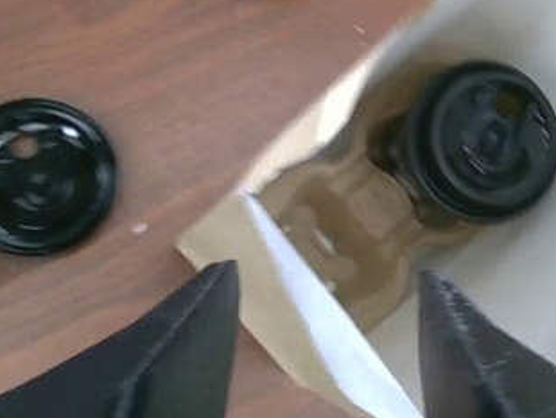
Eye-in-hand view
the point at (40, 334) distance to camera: 42.6 cm
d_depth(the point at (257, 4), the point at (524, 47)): 11.2 cm
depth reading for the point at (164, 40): 45.4 cm
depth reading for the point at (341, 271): 45.6 cm
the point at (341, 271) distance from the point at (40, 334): 18.3 cm
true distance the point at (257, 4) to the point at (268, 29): 1.9 cm
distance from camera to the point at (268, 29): 46.8 cm
